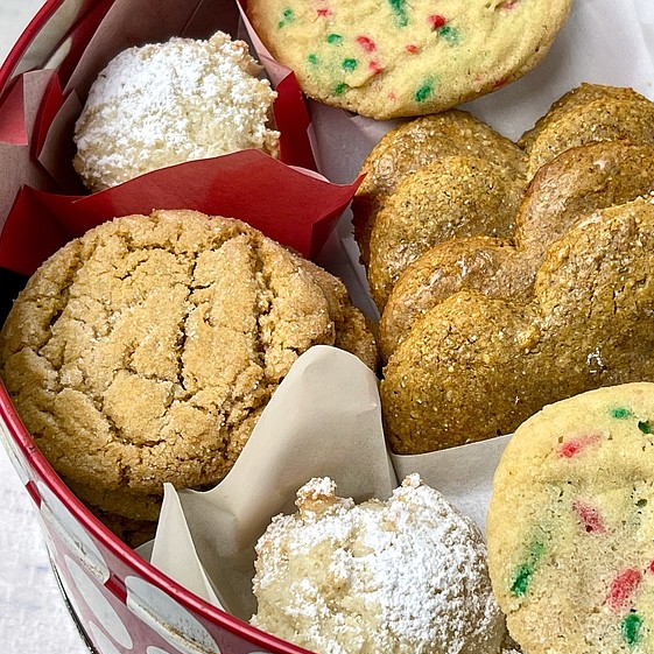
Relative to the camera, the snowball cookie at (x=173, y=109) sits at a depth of 304 mm.
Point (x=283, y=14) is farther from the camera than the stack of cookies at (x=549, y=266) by 51 mm.
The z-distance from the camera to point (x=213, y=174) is 296 mm.
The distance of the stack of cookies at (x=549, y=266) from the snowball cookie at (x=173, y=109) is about 83 mm.
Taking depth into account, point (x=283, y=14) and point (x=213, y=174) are 51 mm apart.
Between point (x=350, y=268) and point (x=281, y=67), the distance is 44 mm.
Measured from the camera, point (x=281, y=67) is 324 mm away.
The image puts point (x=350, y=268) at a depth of 329 mm.
